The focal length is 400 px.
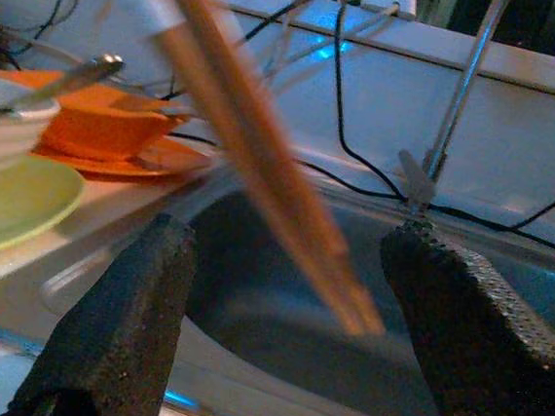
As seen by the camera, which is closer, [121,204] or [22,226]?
[22,226]

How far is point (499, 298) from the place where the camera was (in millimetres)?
67

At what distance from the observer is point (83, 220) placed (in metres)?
0.247

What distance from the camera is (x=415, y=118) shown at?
52.9 centimetres

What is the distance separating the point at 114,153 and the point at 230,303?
215 millimetres

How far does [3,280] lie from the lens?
0.168 meters

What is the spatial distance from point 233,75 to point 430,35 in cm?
49.9

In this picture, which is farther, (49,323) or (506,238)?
(506,238)

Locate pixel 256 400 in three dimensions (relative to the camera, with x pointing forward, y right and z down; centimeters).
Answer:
(14.8, -0.8, 7.3)

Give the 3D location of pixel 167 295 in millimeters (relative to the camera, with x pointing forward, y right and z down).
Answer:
(77, -22, 17)

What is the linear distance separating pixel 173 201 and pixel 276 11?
1.053 ft

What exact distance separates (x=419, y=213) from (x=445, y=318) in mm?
463

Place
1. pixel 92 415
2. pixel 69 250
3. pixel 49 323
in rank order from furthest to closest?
pixel 69 250, pixel 49 323, pixel 92 415

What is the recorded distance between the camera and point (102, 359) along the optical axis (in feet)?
0.180

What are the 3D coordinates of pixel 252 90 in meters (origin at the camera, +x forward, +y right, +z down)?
(0.071, -0.005, -0.022)

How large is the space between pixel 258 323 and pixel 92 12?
20.28 inches

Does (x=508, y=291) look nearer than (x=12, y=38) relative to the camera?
Yes

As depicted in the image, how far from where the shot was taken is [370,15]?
1.580 ft

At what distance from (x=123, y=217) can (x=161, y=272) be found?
0.213 m

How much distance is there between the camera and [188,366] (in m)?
0.153

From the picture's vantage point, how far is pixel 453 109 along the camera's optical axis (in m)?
0.477

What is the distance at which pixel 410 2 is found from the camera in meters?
0.465

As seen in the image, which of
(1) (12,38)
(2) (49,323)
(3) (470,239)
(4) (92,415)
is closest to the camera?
(4) (92,415)
